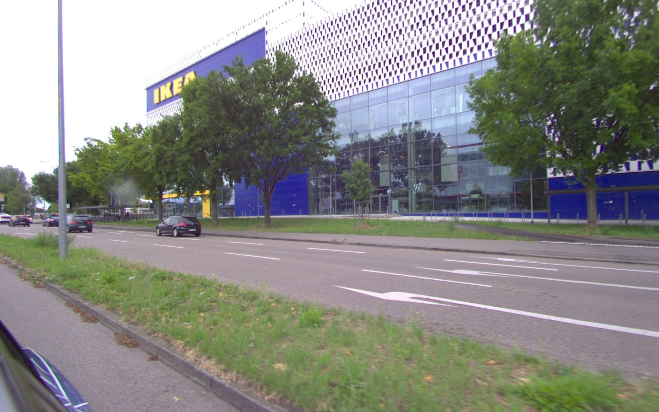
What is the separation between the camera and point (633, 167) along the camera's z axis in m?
27.5

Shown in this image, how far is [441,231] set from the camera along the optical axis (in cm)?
2006

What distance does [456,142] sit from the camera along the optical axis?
3629cm

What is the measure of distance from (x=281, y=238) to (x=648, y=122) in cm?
1959

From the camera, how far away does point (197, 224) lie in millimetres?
22460

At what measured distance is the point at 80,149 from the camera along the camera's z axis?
1863 inches

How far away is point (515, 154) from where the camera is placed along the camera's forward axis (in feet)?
68.4

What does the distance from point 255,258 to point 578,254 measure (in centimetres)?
1085

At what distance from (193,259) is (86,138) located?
48.5 metres

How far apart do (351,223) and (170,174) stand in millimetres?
18033

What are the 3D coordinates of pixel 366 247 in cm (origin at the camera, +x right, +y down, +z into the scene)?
(203, 197, 1642)

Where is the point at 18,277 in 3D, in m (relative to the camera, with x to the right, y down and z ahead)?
(-7.20, 1.67, 8.07)

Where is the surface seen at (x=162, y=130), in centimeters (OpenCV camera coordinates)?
(-1605, -711, 3398)

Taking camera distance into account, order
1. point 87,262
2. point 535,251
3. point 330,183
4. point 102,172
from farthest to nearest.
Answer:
point 330,183 > point 102,172 > point 535,251 > point 87,262

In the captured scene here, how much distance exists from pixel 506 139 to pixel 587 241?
21.9 ft

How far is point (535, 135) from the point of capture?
1873 centimetres

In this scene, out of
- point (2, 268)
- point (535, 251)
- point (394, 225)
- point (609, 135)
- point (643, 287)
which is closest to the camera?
point (643, 287)

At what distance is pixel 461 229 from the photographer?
20555 millimetres

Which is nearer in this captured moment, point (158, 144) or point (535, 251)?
point (535, 251)

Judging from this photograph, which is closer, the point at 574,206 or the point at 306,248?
the point at 306,248

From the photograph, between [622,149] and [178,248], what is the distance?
76.9 ft

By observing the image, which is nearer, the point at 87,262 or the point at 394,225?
the point at 87,262

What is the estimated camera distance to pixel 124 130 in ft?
152
